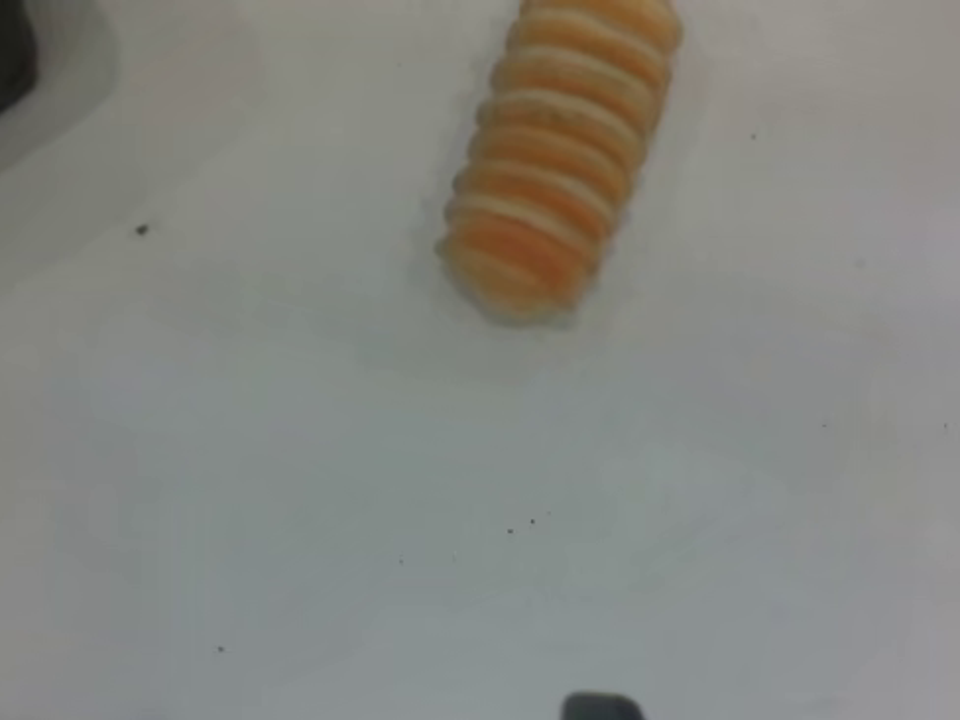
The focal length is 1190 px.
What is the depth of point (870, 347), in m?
0.44
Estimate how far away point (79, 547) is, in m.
0.45
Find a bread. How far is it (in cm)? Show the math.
Pixel: (565, 122)
Edges: (478, 120), (634, 175)
Size in pixels = √((634 - 478)² + (175 - 120)²) = 165 px
Physical size ≈ 6.0 cm
Distance from the camera = focal length · physical size / size in pixels = 1190 · 6.0 / 165 = 43.3 cm
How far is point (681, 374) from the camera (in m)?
0.44
